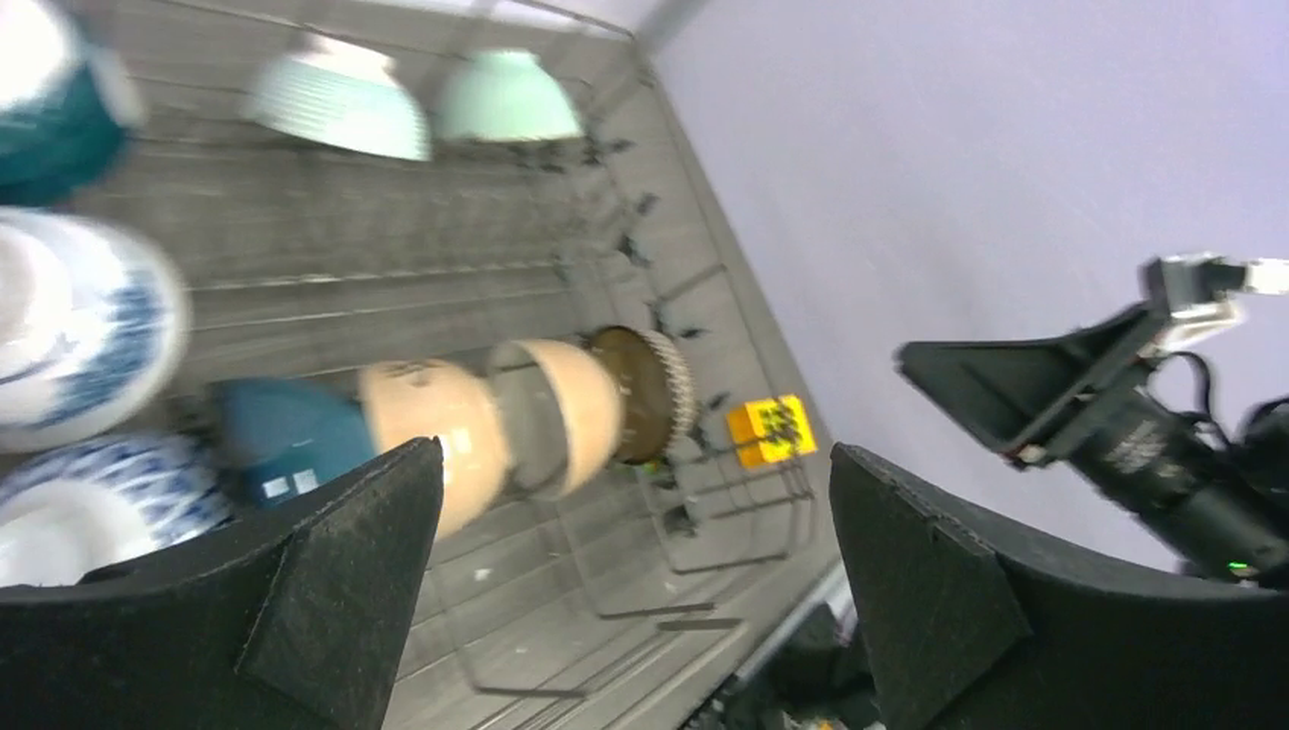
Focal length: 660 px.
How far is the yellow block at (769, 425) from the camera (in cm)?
72.3
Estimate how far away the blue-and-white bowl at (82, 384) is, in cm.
31.0
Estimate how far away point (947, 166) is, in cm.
71.3
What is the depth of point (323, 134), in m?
0.386
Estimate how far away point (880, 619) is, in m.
0.114
